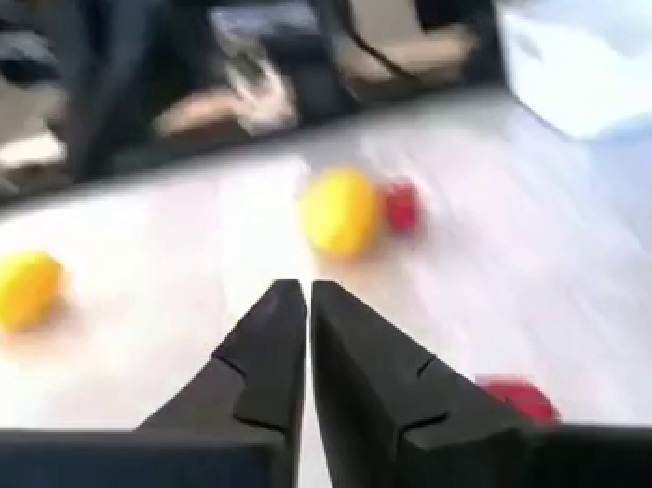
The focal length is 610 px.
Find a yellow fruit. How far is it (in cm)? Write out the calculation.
Position in the image: (339, 200)
Edge pixels: (339, 170), (339, 257)
Span in the image = 257 - 170 = 87 px
Actual span ≈ 5.8 cm
Distance from the camera = focal length * actual span / span in the image = 610 * 5.8 / 87 = 40.7 cm
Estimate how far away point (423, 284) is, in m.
0.366
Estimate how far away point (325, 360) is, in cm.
8.7
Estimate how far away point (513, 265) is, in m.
0.360
